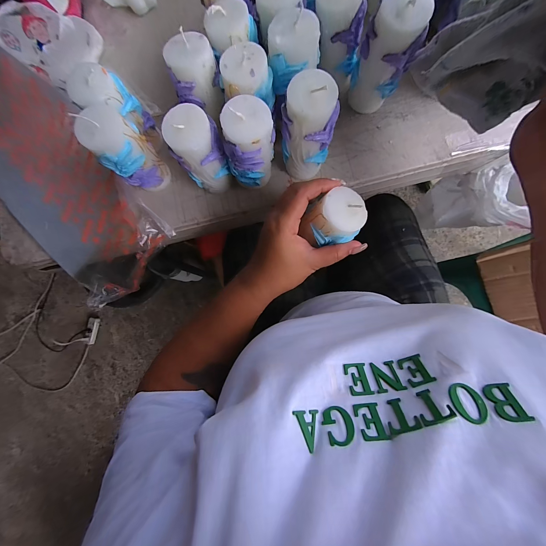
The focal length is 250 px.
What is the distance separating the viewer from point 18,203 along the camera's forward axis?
0.36 meters

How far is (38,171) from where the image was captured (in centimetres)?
36.9

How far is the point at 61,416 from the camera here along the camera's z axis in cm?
110.7

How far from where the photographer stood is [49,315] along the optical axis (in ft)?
3.81

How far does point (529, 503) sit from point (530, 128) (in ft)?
0.70

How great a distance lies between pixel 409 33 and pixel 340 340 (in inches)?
11.12

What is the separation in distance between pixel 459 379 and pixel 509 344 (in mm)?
58

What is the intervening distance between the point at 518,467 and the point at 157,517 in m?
0.20

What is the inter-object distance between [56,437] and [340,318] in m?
1.51

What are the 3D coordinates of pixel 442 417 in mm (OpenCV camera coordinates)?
(98, 84, 145)

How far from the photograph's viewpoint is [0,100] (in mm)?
369

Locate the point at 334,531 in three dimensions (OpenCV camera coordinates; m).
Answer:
(0.029, 0.123, 0.120)

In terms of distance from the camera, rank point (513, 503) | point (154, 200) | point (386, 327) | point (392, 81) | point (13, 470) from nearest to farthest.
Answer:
1. point (513, 503)
2. point (386, 327)
3. point (392, 81)
4. point (154, 200)
5. point (13, 470)

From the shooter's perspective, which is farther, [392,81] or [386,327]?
[392,81]

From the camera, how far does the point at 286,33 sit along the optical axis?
0.23 meters

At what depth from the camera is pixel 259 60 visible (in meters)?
0.24

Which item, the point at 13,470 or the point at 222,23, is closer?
the point at 222,23

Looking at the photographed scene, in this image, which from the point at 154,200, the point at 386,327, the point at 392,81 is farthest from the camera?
the point at 154,200

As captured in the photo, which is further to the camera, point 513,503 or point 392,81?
point 392,81

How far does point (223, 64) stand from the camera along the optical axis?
24.0 centimetres

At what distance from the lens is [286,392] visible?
167 mm

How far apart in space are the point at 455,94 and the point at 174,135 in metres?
0.26

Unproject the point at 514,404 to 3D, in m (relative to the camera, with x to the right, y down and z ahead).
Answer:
(0.141, 0.077, 0.147)
